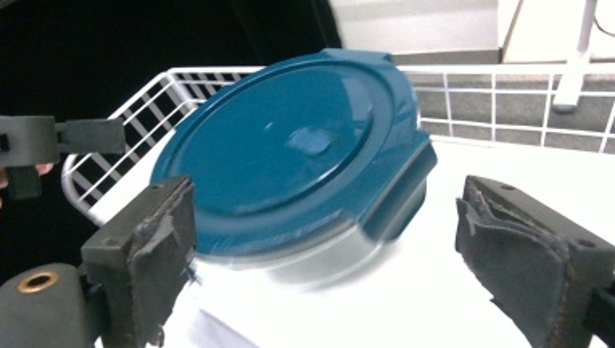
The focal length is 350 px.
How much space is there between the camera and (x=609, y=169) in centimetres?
38.9

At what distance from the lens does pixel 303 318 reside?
37.9cm

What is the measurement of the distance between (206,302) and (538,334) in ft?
1.389

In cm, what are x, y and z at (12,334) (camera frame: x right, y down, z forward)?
(-4.5, 2.4, 5.1)

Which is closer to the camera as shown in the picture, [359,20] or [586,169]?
[586,169]

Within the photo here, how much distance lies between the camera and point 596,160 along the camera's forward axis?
15.82 inches

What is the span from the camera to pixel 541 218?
73 mm

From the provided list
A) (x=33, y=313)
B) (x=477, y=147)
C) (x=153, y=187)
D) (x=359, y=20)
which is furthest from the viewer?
(x=359, y=20)

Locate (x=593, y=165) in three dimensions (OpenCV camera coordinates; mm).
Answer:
(318, -10, 399)

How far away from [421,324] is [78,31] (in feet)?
2.907

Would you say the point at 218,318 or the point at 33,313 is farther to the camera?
the point at 218,318

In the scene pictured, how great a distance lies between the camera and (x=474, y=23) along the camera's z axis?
4.230ft

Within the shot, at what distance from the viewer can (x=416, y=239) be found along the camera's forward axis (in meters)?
0.397

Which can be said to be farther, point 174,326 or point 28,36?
point 28,36

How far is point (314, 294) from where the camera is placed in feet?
1.291

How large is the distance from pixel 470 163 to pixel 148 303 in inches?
17.73

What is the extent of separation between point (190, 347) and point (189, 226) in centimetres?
39.1

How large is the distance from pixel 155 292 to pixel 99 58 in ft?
3.041

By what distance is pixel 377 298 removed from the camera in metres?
0.366

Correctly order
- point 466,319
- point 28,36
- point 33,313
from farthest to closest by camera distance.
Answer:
1. point 28,36
2. point 466,319
3. point 33,313

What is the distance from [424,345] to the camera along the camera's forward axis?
1.055 ft

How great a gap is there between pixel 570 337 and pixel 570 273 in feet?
0.050

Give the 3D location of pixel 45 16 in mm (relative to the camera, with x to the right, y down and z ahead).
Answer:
(-544, -327, 705)
